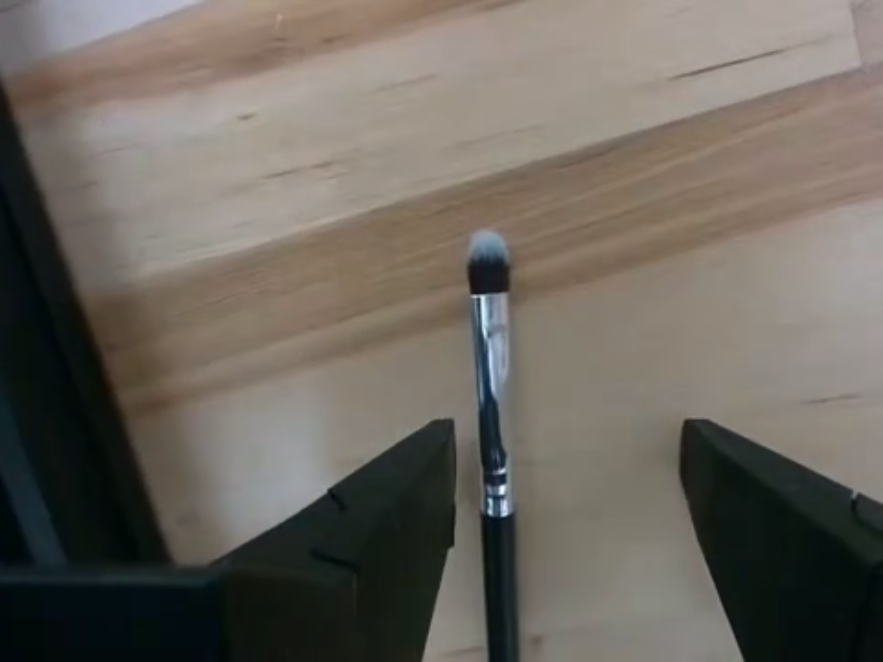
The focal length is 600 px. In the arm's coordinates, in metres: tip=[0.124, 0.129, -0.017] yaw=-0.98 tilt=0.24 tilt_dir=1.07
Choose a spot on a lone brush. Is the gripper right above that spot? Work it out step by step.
Lone brush: at (490, 398)
Where the gripper would land: (574, 429)
Gap right in the image ≈ -0.016 m
Gap up in the image ≈ 0.006 m
Image right, in the arm's axes = (cos(yaw), sin(yaw)) = (cos(-0.98), sin(-0.98)) = (0.557, -0.830)
Image up, in the arm's axes = (-sin(yaw), cos(yaw)) = (0.830, 0.557)
Move = gap right × image right + gap up × image up = -0.016 × (0.557, -0.830) + 0.006 × (0.830, 0.557) = (-0.004, 0.017) m
Goal = tip + move = (0.124, 0.129) + (-0.004, 0.017) = (0.120, 0.146) m
Length of the move = √((-0.004)² + 0.017²) = 0.017 m
Lined up (within 0.02 m)? 0.017 < 0.02, so yes
